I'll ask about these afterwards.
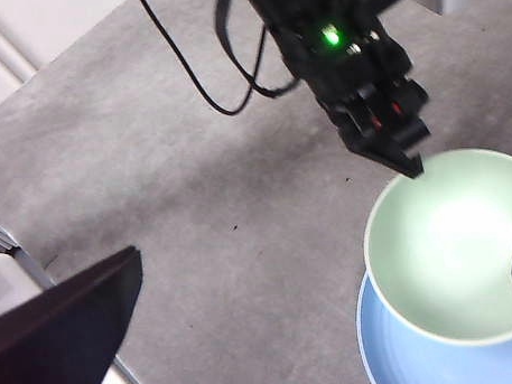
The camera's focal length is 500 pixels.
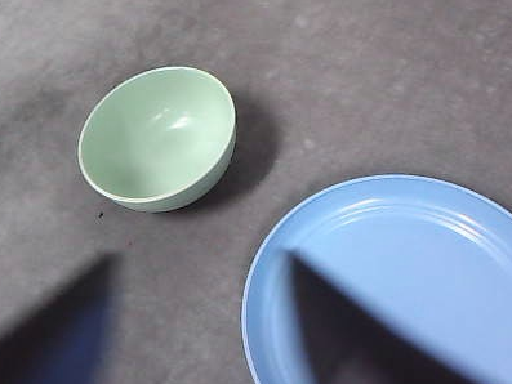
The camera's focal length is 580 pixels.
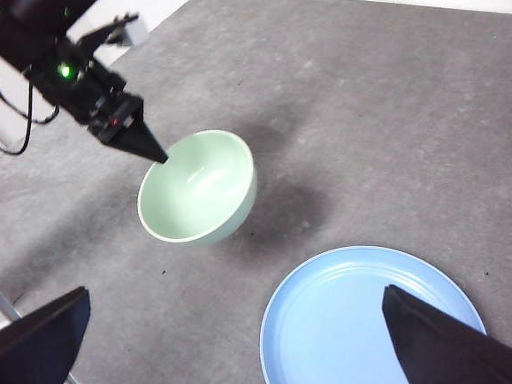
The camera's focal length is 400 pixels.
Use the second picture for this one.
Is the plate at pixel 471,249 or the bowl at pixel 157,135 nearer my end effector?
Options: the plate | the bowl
the plate
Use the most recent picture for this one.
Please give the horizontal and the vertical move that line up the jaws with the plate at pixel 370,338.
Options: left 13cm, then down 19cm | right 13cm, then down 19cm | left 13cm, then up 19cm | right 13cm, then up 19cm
right 13cm, then down 19cm
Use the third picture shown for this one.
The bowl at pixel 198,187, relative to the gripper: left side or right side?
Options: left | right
left
